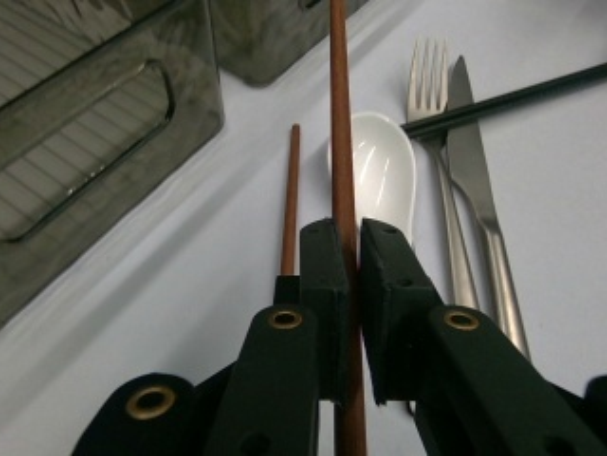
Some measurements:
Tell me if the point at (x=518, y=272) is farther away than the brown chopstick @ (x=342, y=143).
yes
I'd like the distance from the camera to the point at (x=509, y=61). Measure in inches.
10.4 in or so.
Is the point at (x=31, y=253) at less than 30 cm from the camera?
yes
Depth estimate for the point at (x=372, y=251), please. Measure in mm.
Approximately 88 mm.
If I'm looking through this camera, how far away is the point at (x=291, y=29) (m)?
Looks like 0.225 m.
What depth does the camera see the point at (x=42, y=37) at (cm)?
Its depth is about 24.6 cm.
